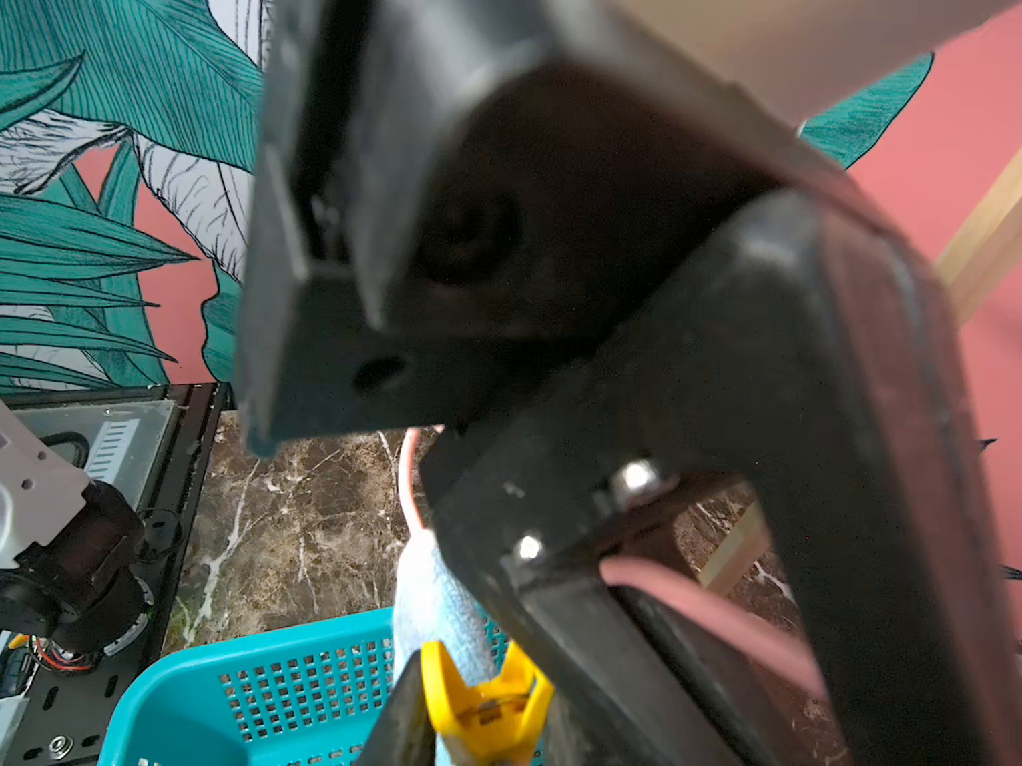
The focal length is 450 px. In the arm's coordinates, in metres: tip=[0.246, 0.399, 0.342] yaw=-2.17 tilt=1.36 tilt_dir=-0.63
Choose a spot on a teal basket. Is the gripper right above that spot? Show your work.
Teal basket: at (247, 718)
Where the gripper would land: below the image
Gap right in the image ≈ -0.133 m
Gap up in the image ≈ 0.078 m
Image right, in the arm's axes = (cos(yaw), sin(yaw)) = (cos(-2.17), sin(-2.17)) = (-0.564, -0.826)
Image up, in the arm's axes = (-sin(yaw), cos(yaw)) = (0.826, -0.564)
Move = gap right * image right + gap up * image up = -0.133 * (-0.564, -0.826) + 0.078 * (0.826, -0.564) = (0.139, 0.066) m
Goal = tip + move = (0.246, 0.399) + (0.139, 0.066) = (0.385, 0.465) m
Distance to move = sqrt(0.139^2 + 0.066^2) = 0.154 m
Lined up (within 0.02 m)? 0.154 >= 0.02, so no
